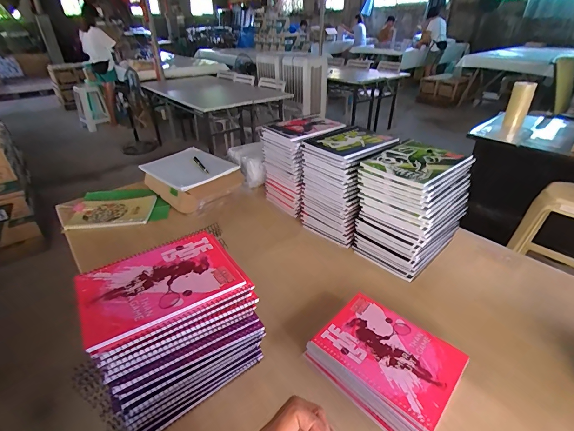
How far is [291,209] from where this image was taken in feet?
3.109

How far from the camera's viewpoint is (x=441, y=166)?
644 millimetres

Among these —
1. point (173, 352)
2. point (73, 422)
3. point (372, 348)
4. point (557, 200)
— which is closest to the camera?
point (173, 352)

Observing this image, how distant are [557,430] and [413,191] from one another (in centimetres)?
41.2

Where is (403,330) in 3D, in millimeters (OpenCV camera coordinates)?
(197, 193, 524)

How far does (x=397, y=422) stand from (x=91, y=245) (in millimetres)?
929

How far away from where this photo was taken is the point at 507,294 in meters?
0.670

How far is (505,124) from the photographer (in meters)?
2.236

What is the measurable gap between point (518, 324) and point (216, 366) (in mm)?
587

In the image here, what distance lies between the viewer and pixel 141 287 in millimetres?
427

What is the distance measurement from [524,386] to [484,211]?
202.3 centimetres

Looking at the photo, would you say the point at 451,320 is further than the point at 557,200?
No

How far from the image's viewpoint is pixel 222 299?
0.419 m

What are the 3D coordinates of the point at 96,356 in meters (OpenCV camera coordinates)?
(-0.214, 0.158, 0.348)

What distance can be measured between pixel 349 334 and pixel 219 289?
0.239 m

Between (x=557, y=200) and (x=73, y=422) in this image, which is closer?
(x=73, y=422)

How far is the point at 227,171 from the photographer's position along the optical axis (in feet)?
3.329

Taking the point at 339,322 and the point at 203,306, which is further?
the point at 339,322

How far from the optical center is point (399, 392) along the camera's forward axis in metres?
0.432

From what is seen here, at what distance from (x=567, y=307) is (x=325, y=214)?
542 millimetres

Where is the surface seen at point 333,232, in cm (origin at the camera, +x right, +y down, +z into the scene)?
(12.3, 4.3, 81.7)

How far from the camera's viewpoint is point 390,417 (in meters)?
0.419

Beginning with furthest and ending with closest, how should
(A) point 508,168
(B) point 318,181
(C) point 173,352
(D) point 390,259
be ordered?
(A) point 508,168 → (B) point 318,181 → (D) point 390,259 → (C) point 173,352
